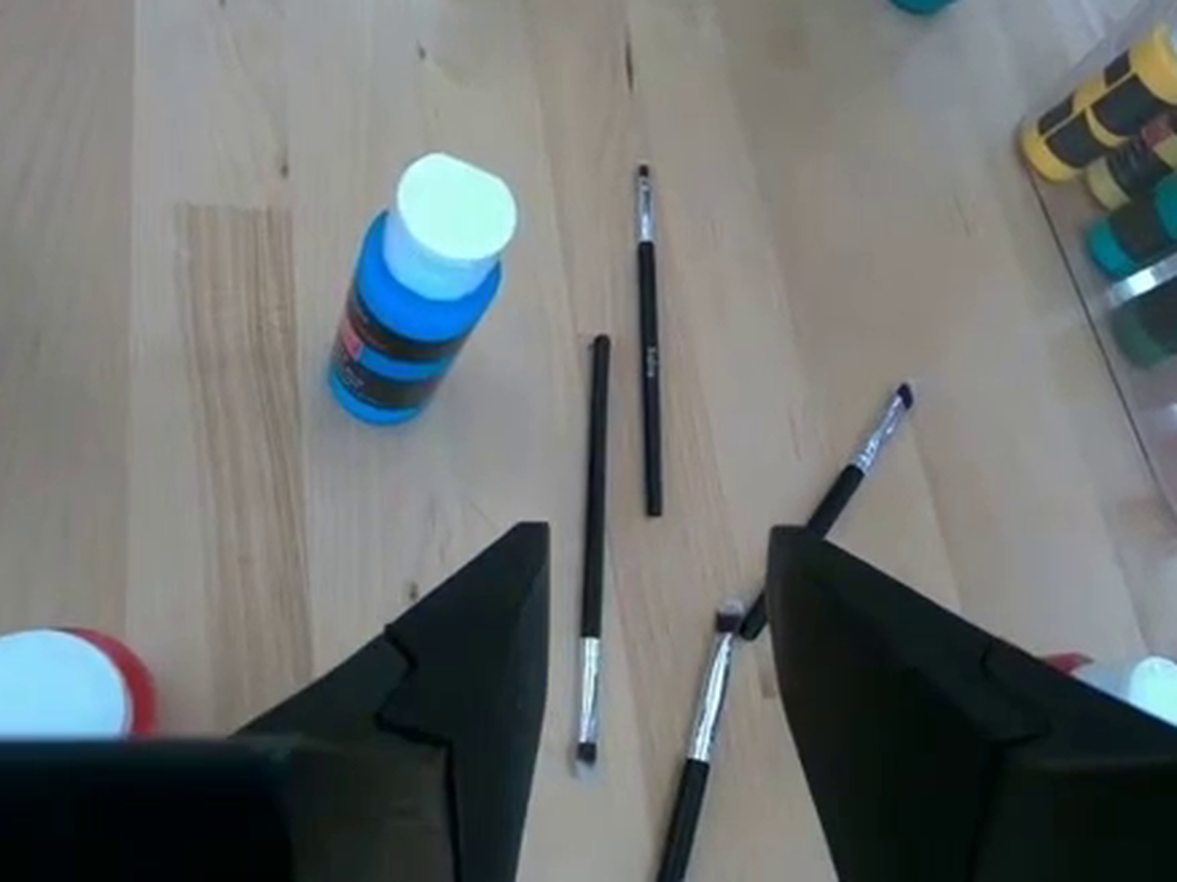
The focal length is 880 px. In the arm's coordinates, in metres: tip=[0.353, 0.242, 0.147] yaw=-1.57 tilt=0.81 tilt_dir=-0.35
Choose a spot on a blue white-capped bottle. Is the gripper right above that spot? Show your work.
Blue white-capped bottle: at (417, 299)
Where the gripper would land: (436, 679)
Error right in the picture: about -0.024 m
Error up in the picture: about 0.078 m
Picture right, in the arm's axes = (cos(yaw), sin(yaw)) = (cos(-1.57), sin(-1.57)) = (0.001, -1.000)
Picture up, in the arm's axes = (-sin(yaw), cos(yaw)) = (1.000, 0.001)
Move = error right * picture right + error up * picture up = -0.024 * (0.001, -1.000) + 0.078 * (1.000, 0.001) = (0.078, 0.024) m
Target = tip + move = (0.353, 0.242) + (0.078, 0.024) = (0.431, 0.266) m
Length of the move = sqrt(0.078^2 + 0.024^2) = 0.082 m
Lined up (within 0.02 m)? 0.082 >= 0.02, so no
